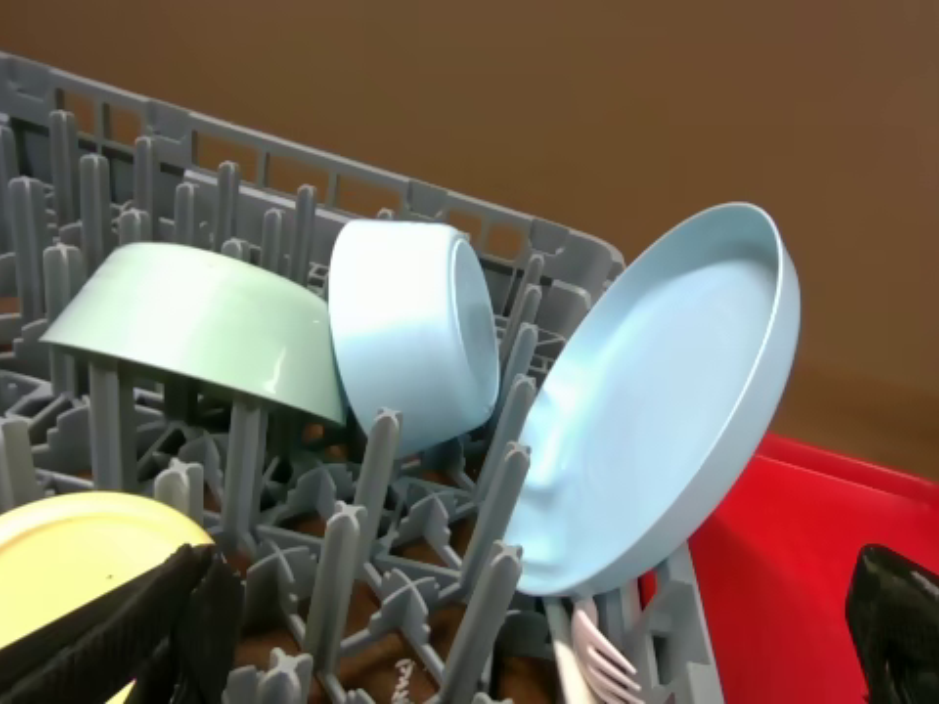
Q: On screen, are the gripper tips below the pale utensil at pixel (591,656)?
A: No.
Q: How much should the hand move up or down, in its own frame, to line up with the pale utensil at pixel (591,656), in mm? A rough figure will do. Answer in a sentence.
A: For the arm to point straight at the pale utensil at pixel (591,656), its up/down shift in the tool frame is 100 mm down.
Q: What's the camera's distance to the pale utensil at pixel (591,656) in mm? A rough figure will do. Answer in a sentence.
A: The distance from the camera to the pale utensil at pixel (591,656) comes out to 198 mm.
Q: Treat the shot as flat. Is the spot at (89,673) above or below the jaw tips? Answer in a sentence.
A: In the shot, the spot at (89,673) is below the jaw tips.
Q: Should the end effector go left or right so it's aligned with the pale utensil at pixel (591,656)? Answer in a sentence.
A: With the gripper as reference, the pale utensil at pixel (591,656) sits to the right.
